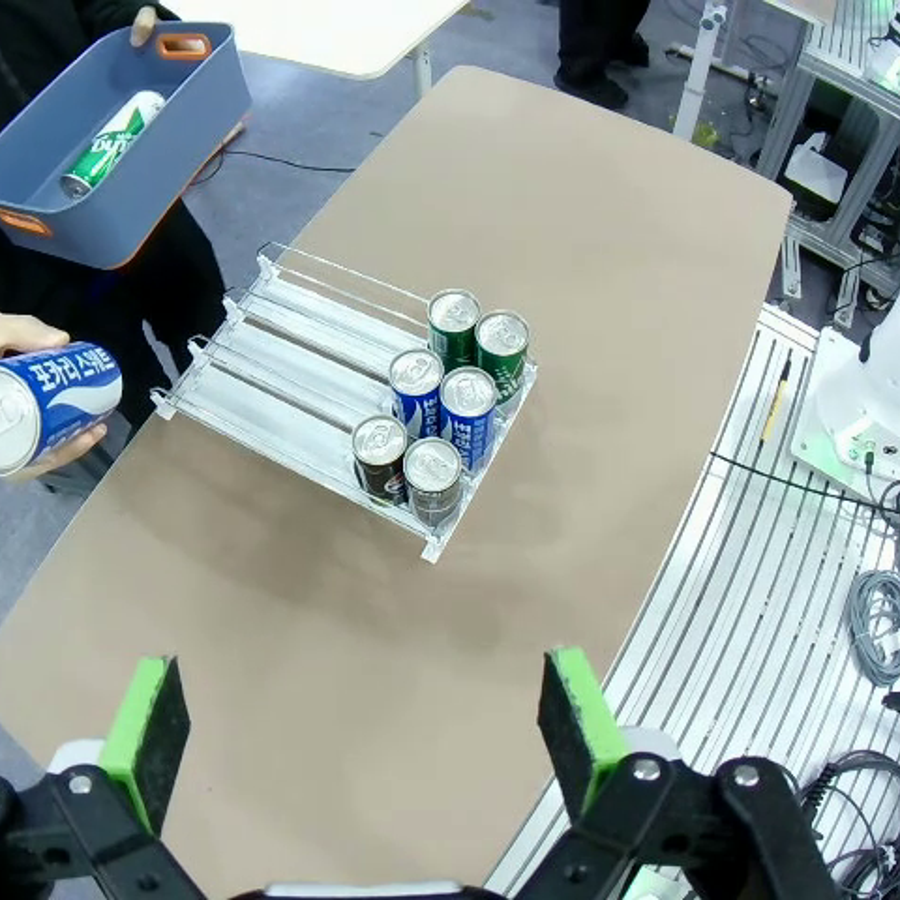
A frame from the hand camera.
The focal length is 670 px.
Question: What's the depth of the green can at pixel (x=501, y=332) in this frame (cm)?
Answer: ~62.0 cm

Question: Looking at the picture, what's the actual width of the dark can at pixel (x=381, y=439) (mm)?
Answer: ~42 mm

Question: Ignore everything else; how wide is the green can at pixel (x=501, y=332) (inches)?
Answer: ~1.8 in

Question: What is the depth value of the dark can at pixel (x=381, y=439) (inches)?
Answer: ~24.0 in

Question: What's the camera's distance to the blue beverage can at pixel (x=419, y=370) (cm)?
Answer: ~61.5 cm

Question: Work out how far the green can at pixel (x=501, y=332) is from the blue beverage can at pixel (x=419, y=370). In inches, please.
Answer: ~3.4 in

